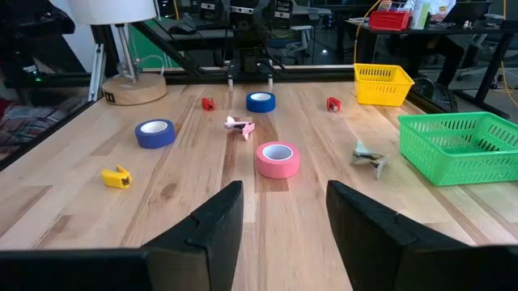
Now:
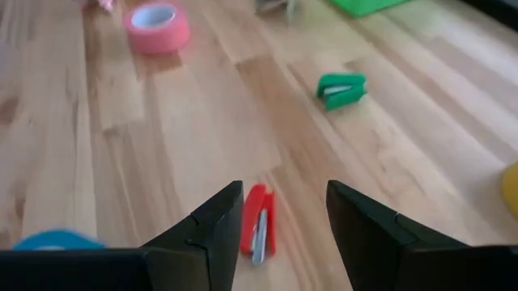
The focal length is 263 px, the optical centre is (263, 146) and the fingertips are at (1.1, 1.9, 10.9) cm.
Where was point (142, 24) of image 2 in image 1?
[268, 155]
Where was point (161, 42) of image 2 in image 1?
[276, 170]
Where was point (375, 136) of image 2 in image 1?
out of view
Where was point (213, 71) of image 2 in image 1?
[309, 200]
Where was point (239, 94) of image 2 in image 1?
[327, 224]
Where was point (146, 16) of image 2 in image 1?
[272, 151]
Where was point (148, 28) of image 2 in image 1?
[270, 159]
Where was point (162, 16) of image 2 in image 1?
[282, 154]
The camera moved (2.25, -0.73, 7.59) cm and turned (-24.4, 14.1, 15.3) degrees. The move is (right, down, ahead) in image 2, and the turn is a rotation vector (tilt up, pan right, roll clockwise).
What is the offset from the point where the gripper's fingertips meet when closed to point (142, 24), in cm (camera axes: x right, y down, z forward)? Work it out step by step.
In image 1: (268, 155)
Lens distortion: small
With the camera's turn undone = (268, 155) rotated by (24.4, -14.1, -15.3) degrees = (186, 44)
Shift in x = 186 − 142 = 44 px
Pixels from centre = 186 − 263 = -77 px
Depth = (focal length × move right − pixels from centre × move ahead) / shift = (263 × 2.25 − (-77) × 7.59) / 44 = (591.75 − (-584.43)) / 44 = 1176.18 / 44 = 26.7 cm
Right of the camera ≈ -12.5 cm
Down from the camera ≈ -12.6 cm
Offset = (right, down, depth) − fingertips = (-12.5, -12.6, 26.7) − (1.1, 1.9, 10.9) = (-13.6, -14.5, 15.8) cm
If I closed now, would that point be between the fingertips? no
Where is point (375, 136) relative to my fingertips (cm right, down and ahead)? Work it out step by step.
In image 1: out of view, so can't triangulate
Depth by eye ≈ 19.9 cm
Right of the camera = (x − centre x) × depth / focal length = (375 − 263) × 19.9 / 263 = 8.5 cm
Down from the camera = (y − centre y) × depth / focal length = (136 − 146) × 19.9 / 263 = -0.8 cm
Offset = (right, down, depth) − fingertips = (8.5, -0.8, 19.9) − (1.1, 1.9, 10.9) = (7.4, -2.7, 9.0) cm
If I closed now, would that point be between the fingertips? no
